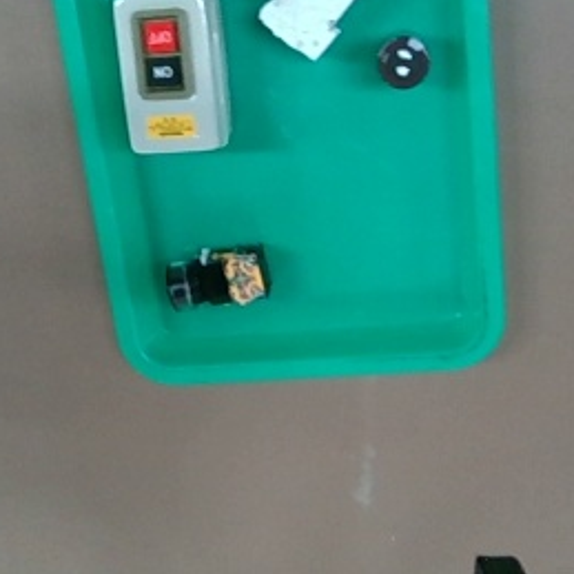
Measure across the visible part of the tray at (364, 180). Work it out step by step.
Actual span ≈ 26.3 cm
Opposite edges: (77, 125), (493, 96)
Apparent span = √((493 - 77)² + (125 - 96)²) = 417 px
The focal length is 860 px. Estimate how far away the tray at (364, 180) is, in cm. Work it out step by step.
Depth = focal length · actual span / apparent span = 860 · 26.3 / 417 = 54.2 cm
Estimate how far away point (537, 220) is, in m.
0.56
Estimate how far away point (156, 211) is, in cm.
60.0
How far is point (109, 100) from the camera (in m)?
0.56
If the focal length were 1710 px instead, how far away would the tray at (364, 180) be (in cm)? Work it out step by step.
Depth = focal length · actual span / apparent span = 1710 · 26.3 / 417 = 107.8 cm
